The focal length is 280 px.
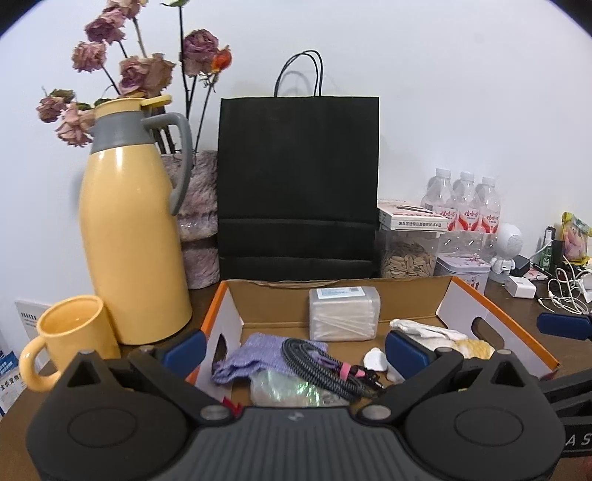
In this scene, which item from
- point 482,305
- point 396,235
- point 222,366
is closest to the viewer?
point 222,366

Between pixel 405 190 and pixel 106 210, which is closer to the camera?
pixel 106 210

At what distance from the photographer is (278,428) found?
0.054 m

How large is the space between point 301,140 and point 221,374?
342 mm

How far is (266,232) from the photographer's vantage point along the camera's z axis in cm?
43.5

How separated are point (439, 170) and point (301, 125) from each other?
0.936 ft

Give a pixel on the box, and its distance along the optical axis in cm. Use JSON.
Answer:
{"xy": [496, 315], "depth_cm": 26.2}

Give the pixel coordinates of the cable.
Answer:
(318, 364)

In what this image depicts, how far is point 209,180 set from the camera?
420 millimetres

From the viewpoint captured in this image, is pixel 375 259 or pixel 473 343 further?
pixel 375 259

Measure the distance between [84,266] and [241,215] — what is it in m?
0.501

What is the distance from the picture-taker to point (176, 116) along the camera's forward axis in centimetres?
26.2

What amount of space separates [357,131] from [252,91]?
0.235m

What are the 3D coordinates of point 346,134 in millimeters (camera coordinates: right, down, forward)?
(75, -201, 374)

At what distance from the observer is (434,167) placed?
49.1cm

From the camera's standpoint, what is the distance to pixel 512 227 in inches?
18.62

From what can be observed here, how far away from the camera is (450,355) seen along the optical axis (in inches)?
3.36

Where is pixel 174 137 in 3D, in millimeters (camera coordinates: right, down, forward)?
(-221, -235, 419)

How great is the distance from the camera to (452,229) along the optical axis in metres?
0.483
